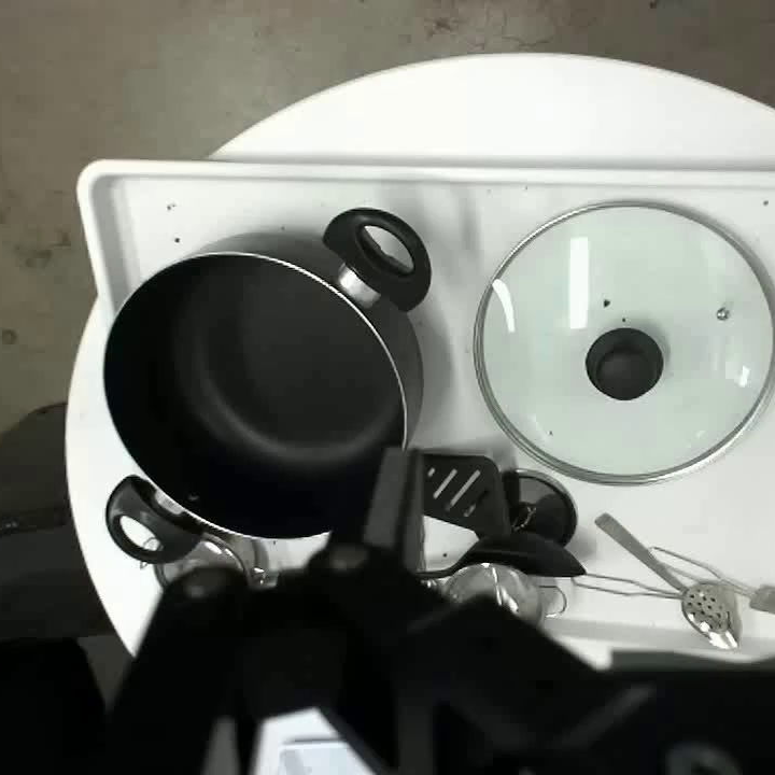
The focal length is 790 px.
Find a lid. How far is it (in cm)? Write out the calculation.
Location: (629, 311)
Endpoints: (512, 437), (740, 247)
Span in pixels = √((740 − 512)² + (437 − 247)²) = 297 px
Real span ≈ 24.8 cm
Distance = focal length × real span ÷ span in pixels = 790 × 24.8 ÷ 297 = 66.0 cm
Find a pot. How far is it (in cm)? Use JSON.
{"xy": [264, 389], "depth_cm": 72.5}
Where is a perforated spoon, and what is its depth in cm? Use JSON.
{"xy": [709, 609], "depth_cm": 74.2}
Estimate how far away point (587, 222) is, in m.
0.620
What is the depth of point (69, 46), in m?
1.295
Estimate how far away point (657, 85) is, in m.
0.573
